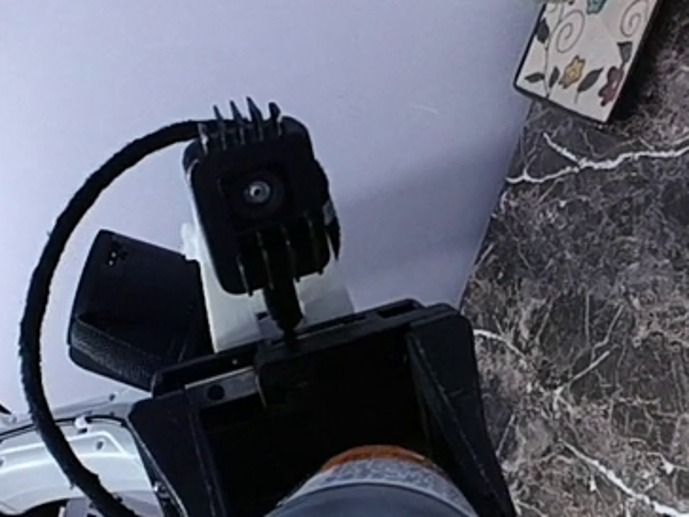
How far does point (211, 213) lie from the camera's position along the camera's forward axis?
177mm

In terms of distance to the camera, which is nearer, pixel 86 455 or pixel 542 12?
pixel 86 455

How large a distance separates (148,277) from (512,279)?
0.404m

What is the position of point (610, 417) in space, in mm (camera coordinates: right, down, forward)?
(181, 106, 406)

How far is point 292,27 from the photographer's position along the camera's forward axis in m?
0.648

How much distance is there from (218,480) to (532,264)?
1.492ft

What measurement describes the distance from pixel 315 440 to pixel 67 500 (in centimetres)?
31.7

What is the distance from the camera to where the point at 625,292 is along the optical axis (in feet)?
1.414

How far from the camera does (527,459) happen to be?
1.593 ft

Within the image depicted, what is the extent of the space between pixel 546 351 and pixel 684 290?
15.3cm

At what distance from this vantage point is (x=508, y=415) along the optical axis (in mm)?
530

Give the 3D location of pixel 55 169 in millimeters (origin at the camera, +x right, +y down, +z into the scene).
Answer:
(-300, -97, 630)

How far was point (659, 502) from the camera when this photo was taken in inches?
13.25

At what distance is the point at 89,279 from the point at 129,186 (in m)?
0.411

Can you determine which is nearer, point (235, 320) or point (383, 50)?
point (235, 320)

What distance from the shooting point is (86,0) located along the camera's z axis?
0.599 m

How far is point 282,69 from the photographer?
0.654 metres

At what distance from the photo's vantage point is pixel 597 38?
54.0 cm

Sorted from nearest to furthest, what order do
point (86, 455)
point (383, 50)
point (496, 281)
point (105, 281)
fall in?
point (105, 281)
point (86, 455)
point (496, 281)
point (383, 50)

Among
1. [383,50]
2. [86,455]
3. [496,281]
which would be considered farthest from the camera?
[383,50]

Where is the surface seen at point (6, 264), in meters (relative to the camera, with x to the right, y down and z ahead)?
(-0.365, 0.000, 0.638)

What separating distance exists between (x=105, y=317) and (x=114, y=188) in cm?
41.7

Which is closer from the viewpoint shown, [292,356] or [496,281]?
[292,356]
